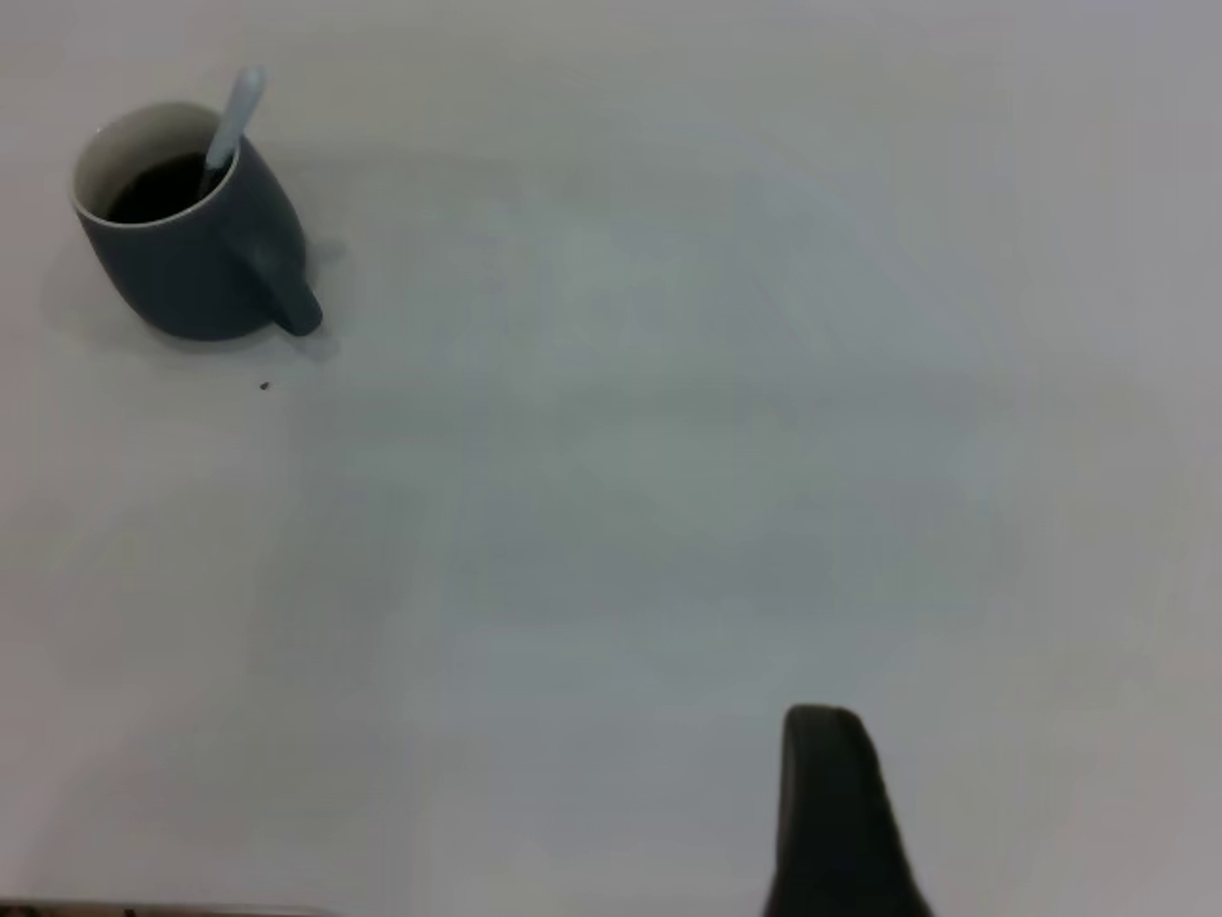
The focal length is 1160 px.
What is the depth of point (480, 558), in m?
0.531
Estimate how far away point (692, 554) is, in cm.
52.5
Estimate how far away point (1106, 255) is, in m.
0.593
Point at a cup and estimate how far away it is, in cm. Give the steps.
Pixel: (193, 239)
Endpoints: (114, 282), (280, 187)
Span in the image = √((280 − 114)² + (282 − 187)²) = 191 px
Physical span ≈ 9.2 cm
Depth = focal length × physical span ÷ span in the image = 1160 × 9.2 ÷ 191 = 55.9 cm
